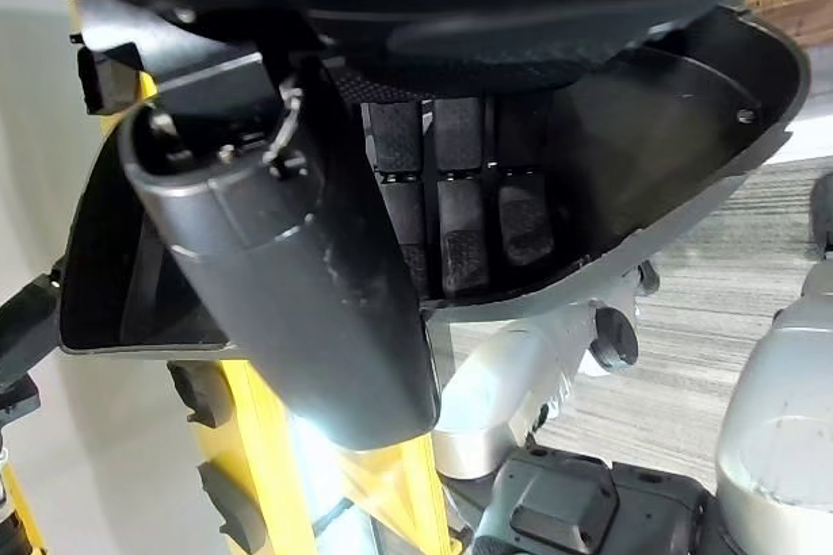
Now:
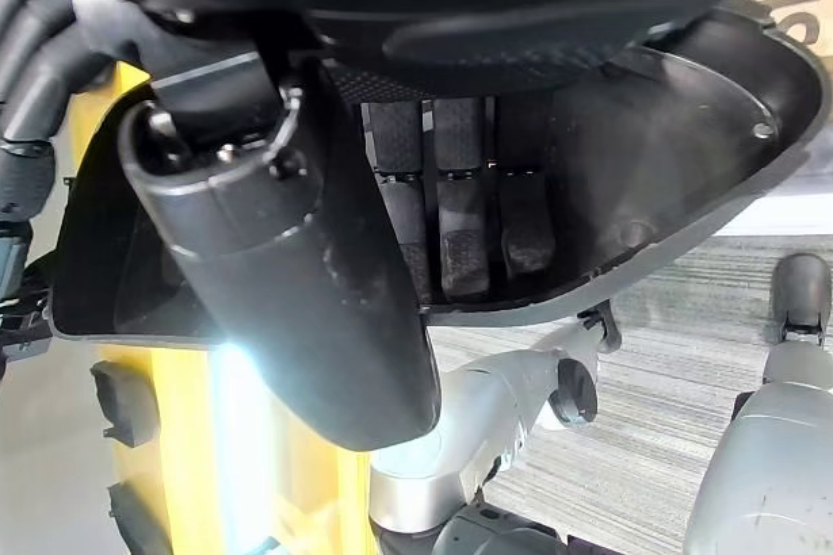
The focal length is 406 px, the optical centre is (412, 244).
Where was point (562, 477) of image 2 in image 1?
[613, 418]
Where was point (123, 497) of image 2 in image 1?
[212, 473]
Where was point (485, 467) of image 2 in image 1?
[532, 415]
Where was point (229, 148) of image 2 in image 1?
on the gripper
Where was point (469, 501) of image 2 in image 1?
[520, 445]
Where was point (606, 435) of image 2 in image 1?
[652, 375]
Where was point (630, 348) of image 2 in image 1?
[669, 288]
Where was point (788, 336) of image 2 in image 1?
[829, 256]
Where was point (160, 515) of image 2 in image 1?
[246, 485]
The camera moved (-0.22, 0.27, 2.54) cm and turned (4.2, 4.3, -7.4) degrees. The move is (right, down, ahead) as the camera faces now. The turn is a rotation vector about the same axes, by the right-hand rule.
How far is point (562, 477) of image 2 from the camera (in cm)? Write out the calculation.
In image 1: (613, 418)
Lens distortion: small
Without the rotation = (613, 418) rotated by (-4.2, -4.3, 7.4) degrees = (557, 471)
Parallax in y = 471 − 477 = -6 px, too small to triangulate
Estimated depth ≈ 83.5 cm
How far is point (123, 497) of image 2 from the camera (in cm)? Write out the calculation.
In image 1: (212, 473)
Lens distortion: small
Without the rotation = (212, 473) rotated by (-4.2, -4.3, 7.4) degrees = (129, 493)
Parallax in x = 129 − 123 = 6 px, too small to triangulate
Estimated depth ≈ 86.7 cm
